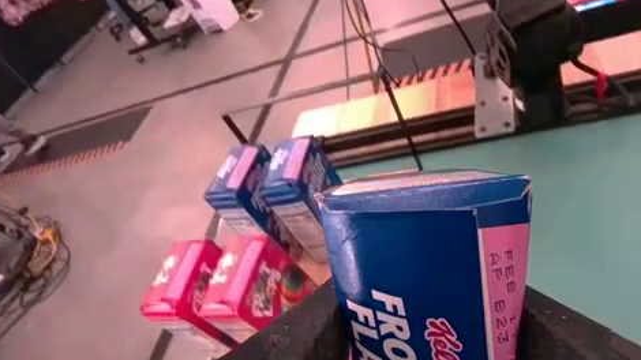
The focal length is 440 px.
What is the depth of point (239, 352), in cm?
6.7
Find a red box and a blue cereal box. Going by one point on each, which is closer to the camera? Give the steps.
Red box: at (259, 282), depth ≈ 34.9 cm
Blue cereal box: at (426, 231), depth ≈ 7.6 cm
Compare the depths: 7.6 < 34.9
Closer: blue cereal box
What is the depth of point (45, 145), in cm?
358.0
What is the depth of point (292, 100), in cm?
261.5
